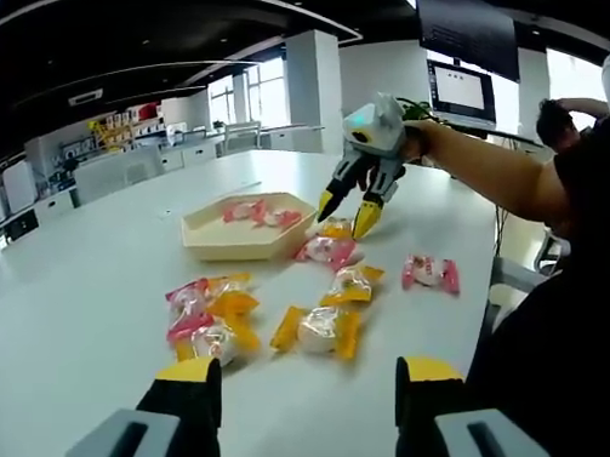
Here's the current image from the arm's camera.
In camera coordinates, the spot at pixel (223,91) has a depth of 221.8 inches.
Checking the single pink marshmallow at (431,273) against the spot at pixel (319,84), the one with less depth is the single pink marshmallow at (431,273).
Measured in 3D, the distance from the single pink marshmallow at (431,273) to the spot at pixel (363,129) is 7.7 inches.
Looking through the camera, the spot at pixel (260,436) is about 4.8 inches away.
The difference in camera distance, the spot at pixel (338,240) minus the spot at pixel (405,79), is -133.5 inches.
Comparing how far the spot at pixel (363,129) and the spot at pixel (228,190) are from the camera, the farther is the spot at pixel (228,190).
